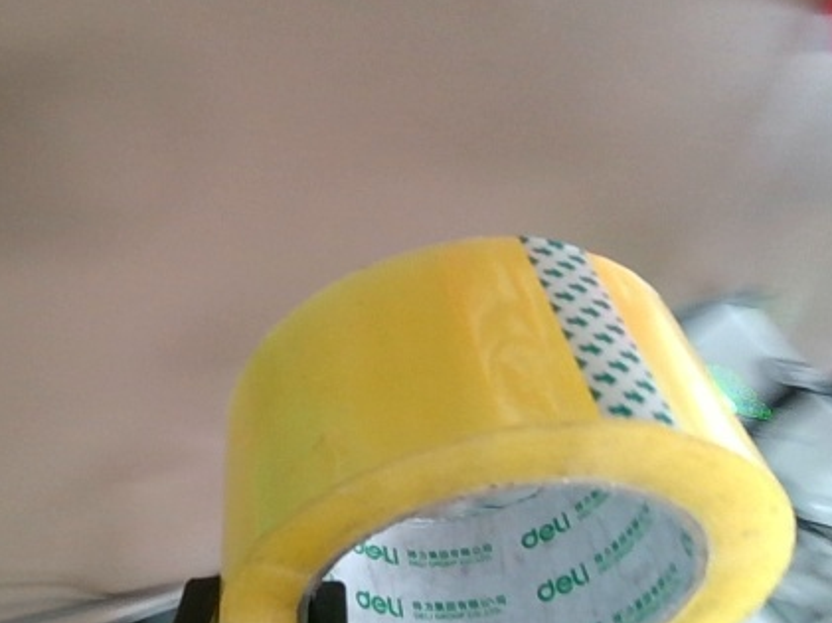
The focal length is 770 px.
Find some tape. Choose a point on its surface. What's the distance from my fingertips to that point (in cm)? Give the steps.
Where the fingertips would meet: at (266, 622), depth ≈ 16.4 cm
Tape: at (487, 438), depth ≈ 11.1 cm
Ahead = object depth − fingertip depth = 11.1 − 16.4 = -5.3 cm
Right of the fingertips ≈ 3.5 cm
Down from the fingertips ≈ -4.7 cm
Straight-line distance = √(ahead² + right² + down²) = √((-5.3)² + 3.5² + (-4.7)²) = 7.9 cm
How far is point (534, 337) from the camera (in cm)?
12.3
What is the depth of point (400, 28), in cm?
46.8
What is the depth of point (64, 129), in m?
0.416
